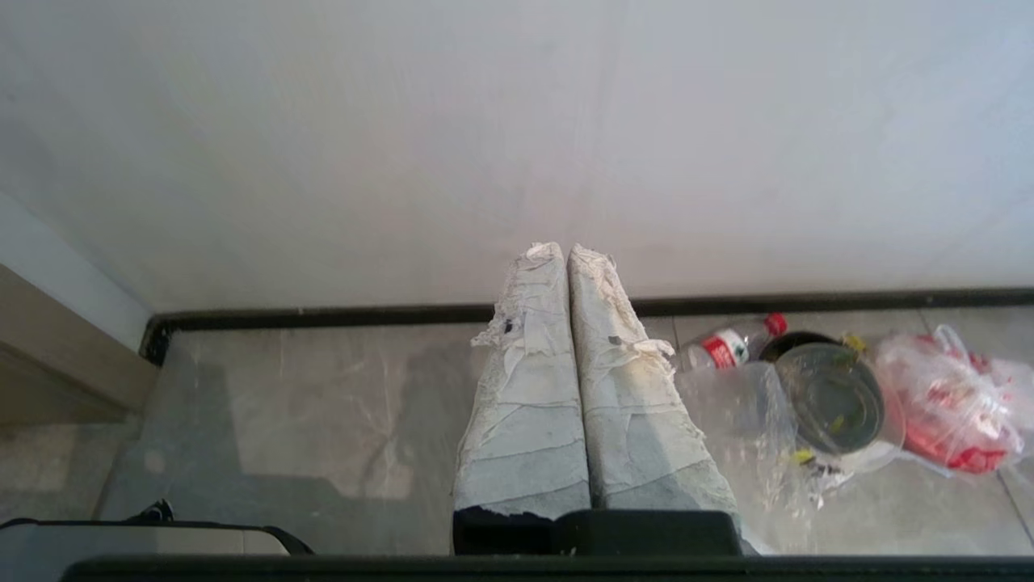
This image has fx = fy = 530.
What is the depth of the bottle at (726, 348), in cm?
80.0
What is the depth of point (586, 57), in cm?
45.3
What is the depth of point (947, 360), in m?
0.717
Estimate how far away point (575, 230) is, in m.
0.660
